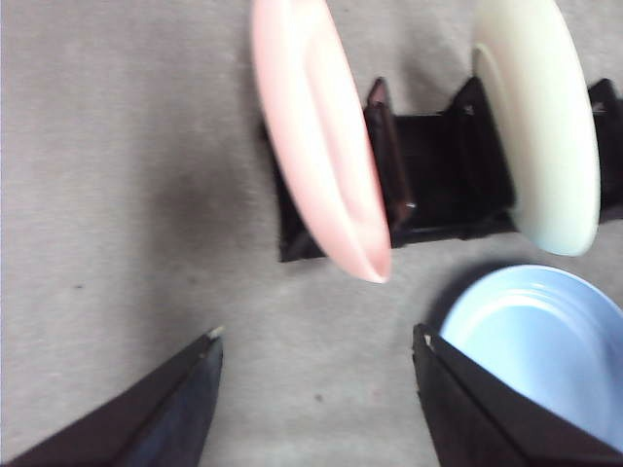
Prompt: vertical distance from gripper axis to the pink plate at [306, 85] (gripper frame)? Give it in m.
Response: I'd say 0.065 metres up.

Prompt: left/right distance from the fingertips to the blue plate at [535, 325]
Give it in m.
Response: About 0.181 metres right, I think.

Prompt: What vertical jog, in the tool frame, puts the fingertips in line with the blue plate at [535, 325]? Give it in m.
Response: Move the gripper 0.132 metres down.

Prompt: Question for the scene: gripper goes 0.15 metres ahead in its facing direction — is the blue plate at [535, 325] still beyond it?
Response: yes

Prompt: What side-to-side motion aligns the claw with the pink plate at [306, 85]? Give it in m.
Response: 0.006 metres left.

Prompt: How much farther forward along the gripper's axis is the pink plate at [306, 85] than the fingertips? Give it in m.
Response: Looks like 0.080 metres.

